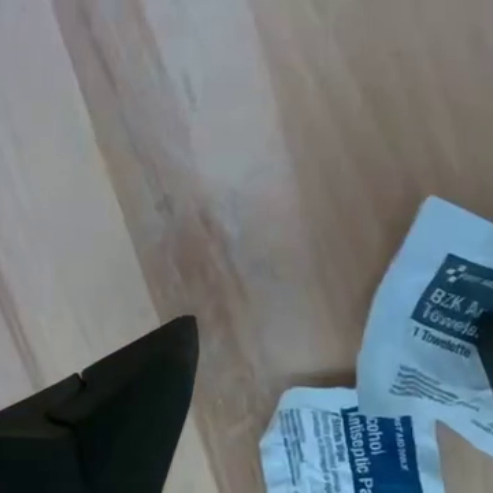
Question: Before grasping the blue label seen at (381,445), what lateral and vertical alignment move is needed? Use a full sentence.
Answer: To center the blue label seen at (381,445) on the tool axis, the gripper moves 0.4in to the right and 1.1in down.

Question: you need to point at the white packet seen at (336,451) - up or down in your camera picture? Use a full sentence.
Answer: To be aimed dead at the white packet seen at (336,451), I should move in my camera view down.

Question: If I'm looking through this camera, how far away is the white packet seen at (336,451)? Use a full sentence.
Answer: The distance between the lens and the white packet seen at (336,451) is 4.4in.

